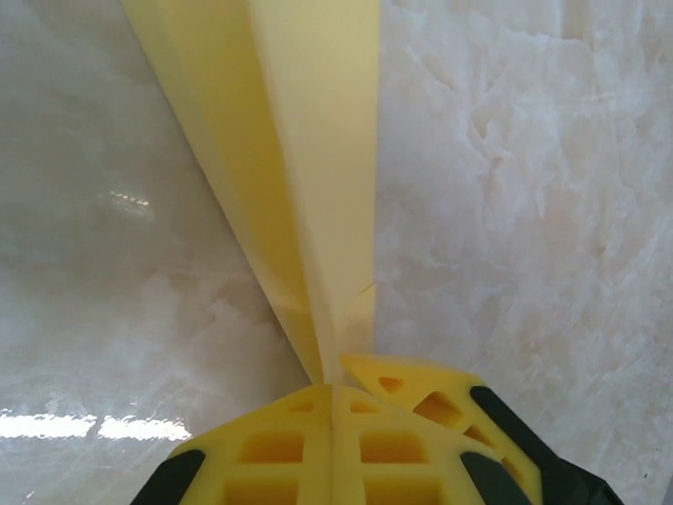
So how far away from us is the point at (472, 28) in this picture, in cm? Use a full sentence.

The estimated depth of the point at (472, 28) from the camera is 17.0 cm.

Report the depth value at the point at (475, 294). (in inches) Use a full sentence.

The distance between the lens and the point at (475, 294) is 8.2 in.

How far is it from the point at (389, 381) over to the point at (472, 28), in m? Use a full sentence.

distance from the point at (389, 381) to the point at (472, 28) is roughly 0.148 m

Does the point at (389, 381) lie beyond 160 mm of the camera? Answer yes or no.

No.

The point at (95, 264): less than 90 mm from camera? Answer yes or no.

No.

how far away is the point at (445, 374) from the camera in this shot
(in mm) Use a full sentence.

The distance from the camera to the point at (445, 374) is 108 mm.

